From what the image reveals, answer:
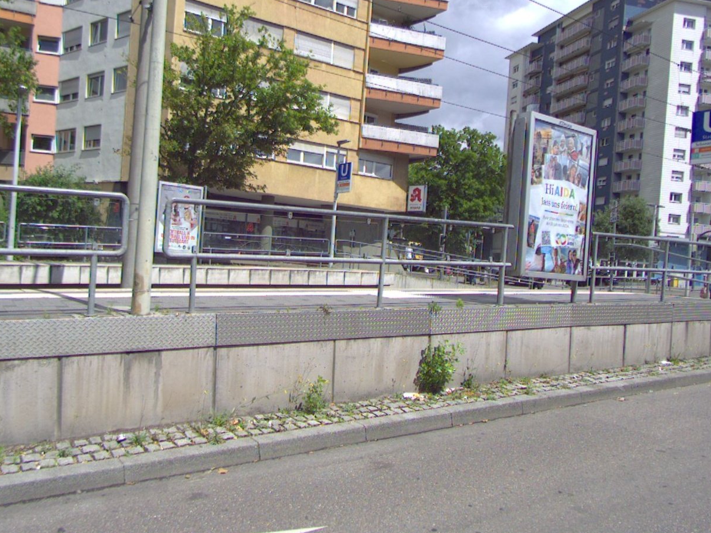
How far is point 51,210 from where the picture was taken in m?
21.6

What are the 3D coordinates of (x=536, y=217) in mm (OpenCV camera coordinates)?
(2127, -574, 7258)

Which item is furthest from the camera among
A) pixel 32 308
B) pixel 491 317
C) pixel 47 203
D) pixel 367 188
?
pixel 367 188

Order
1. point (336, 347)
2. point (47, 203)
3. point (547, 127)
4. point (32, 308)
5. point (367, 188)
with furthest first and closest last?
1. point (367, 188)
2. point (47, 203)
3. point (547, 127)
4. point (336, 347)
5. point (32, 308)

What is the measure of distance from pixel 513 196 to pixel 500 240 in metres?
0.53

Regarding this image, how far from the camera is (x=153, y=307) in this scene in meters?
4.57

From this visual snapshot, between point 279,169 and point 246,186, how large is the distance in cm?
208

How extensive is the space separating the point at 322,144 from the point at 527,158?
25.6m

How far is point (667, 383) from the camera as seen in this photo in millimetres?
7826

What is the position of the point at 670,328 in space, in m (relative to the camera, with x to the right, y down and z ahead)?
(4.57, 0.88, 9.21)

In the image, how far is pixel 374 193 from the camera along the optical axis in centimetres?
3402

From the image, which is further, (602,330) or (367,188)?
(367,188)

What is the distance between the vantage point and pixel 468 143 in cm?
4328

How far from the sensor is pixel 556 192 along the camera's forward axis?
753 cm

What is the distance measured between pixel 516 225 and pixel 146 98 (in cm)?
448

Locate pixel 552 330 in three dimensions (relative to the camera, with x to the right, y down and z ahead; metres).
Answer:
(2.37, 0.75, 7.44)

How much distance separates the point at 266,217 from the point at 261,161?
9.75ft

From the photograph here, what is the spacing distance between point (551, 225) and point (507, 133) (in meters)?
1.27

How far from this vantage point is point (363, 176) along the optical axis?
3351 centimetres

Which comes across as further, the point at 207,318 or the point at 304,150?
the point at 304,150

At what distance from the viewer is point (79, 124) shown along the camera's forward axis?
30081mm

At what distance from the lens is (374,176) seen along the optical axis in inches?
1340

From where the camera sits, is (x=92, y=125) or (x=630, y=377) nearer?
(x=630, y=377)
